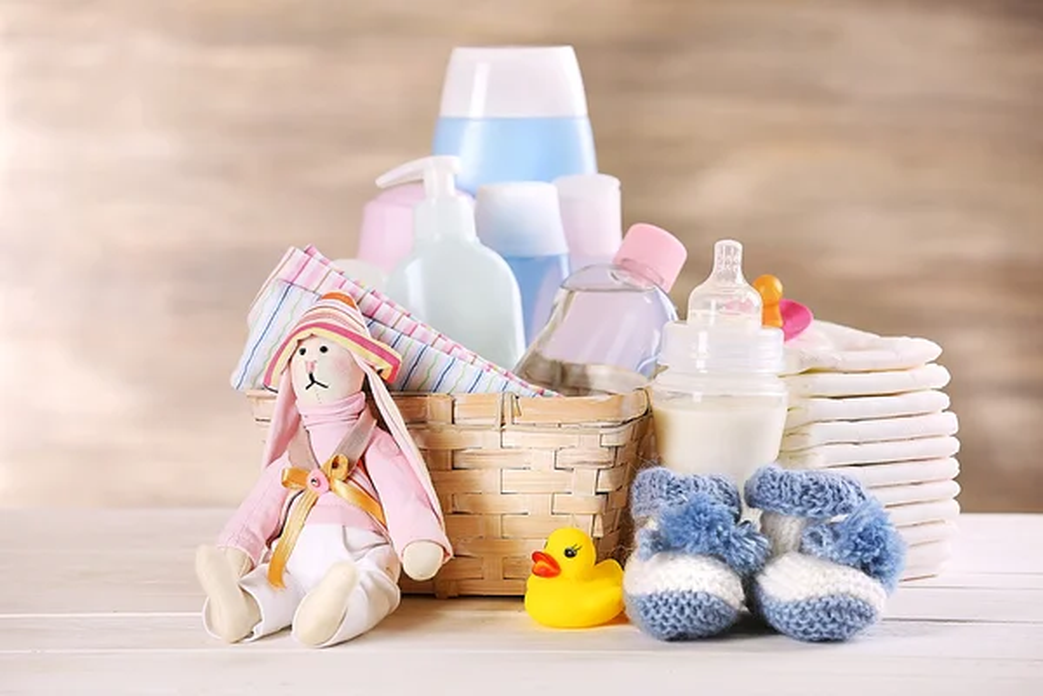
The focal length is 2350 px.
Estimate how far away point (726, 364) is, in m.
1.216
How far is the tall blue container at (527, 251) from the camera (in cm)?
135.7
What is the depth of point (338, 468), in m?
1.203
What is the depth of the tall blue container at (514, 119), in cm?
143.4
